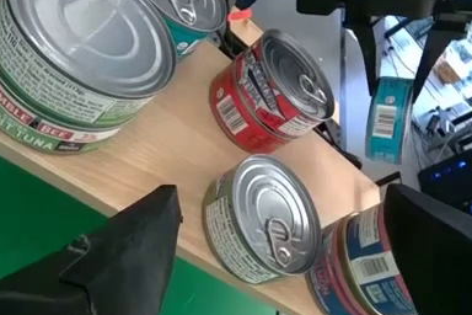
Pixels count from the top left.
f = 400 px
Query: If the blue-labelled tin seen at column 360, row 270 were knocked straight sideways toward the farther of the photo's left and right edges, which edge would it head for, left or right?
Result: left
Query: Which way should the gripper drift, right or left, to bump into the blue-labelled tin seen at column 360, row 270?
Result: right
